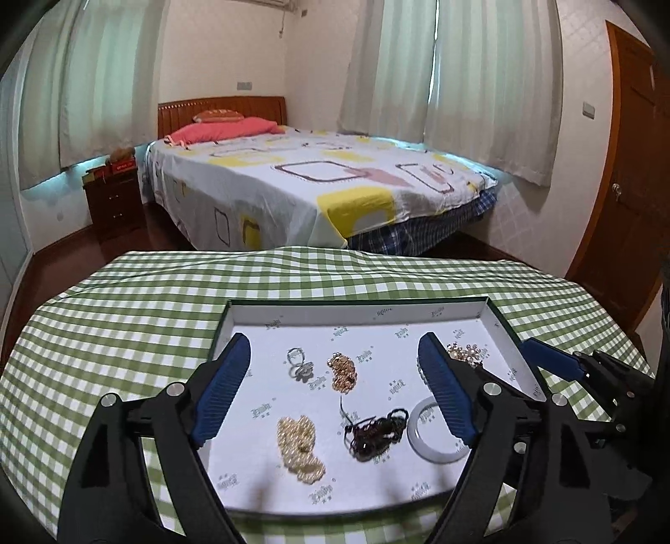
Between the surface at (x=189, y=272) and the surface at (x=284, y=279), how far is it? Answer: 14.9 cm
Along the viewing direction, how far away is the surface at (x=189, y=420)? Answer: 6.1 cm
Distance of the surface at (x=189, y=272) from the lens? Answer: 34.8 cm
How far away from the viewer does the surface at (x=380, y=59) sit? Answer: 142.2 cm
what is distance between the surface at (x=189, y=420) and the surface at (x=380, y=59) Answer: 214.1 cm
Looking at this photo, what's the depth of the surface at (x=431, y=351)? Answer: 10.1 cm
